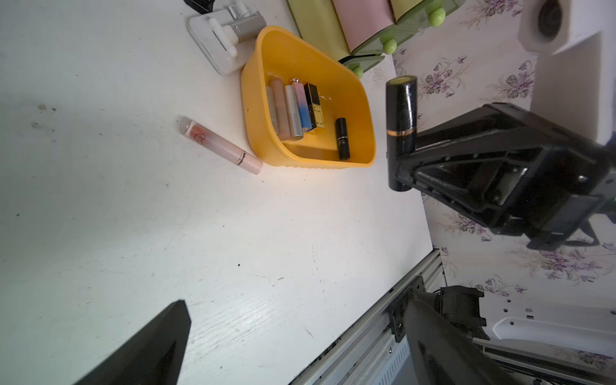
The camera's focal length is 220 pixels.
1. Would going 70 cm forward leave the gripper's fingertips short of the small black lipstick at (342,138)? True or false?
False
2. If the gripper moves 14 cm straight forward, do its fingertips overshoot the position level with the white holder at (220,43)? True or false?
False
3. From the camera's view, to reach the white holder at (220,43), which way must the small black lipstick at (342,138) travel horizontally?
Left
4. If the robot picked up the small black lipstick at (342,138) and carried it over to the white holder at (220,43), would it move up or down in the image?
Up
